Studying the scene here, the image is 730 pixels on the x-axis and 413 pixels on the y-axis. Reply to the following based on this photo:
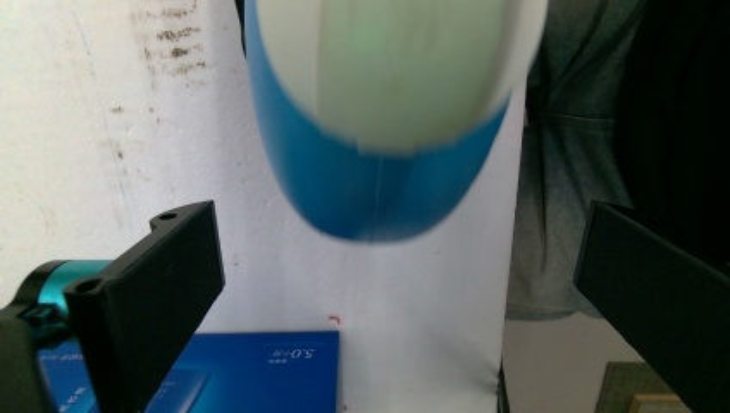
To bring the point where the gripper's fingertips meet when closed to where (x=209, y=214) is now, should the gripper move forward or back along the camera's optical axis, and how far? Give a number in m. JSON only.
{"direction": "back", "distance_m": 0.019}

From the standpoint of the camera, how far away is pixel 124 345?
63mm

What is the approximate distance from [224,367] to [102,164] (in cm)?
17.4

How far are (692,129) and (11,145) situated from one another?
503 millimetres

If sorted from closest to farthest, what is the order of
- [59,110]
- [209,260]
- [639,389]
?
[209,260] < [59,110] < [639,389]

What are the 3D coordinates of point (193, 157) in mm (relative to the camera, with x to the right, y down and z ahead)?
(-125, -36, 271)

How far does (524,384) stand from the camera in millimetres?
1211

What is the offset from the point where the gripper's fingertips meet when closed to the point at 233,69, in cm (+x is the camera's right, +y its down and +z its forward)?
(-10.0, -9.6, 14.3)

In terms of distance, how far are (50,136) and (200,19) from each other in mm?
138

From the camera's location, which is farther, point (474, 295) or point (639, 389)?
point (639, 389)

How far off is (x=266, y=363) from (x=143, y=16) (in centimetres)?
25.6

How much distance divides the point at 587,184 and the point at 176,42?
1.223 feet

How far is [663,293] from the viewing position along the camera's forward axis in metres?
0.072

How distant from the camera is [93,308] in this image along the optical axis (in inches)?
2.30

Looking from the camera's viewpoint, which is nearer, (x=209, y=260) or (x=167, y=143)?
(x=209, y=260)

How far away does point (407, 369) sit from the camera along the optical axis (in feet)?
1.098

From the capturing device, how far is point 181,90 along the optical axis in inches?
10.13

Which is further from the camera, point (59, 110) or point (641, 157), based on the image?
point (641, 157)

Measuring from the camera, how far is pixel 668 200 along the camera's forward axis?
1.024 feet

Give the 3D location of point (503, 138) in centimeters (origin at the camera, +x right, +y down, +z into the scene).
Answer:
(10.2, -5.0, 27.5)

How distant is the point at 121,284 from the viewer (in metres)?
0.062

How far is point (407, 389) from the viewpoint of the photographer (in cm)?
34.2

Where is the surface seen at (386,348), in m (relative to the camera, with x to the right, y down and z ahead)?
(0.019, 0.124, 0.327)

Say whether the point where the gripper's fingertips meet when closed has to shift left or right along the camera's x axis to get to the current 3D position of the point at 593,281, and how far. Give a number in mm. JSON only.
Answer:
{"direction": "right", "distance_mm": 46}

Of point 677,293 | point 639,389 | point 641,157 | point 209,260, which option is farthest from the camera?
point 639,389

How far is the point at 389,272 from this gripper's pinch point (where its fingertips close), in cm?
20.1

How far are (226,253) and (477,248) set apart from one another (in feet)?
0.658
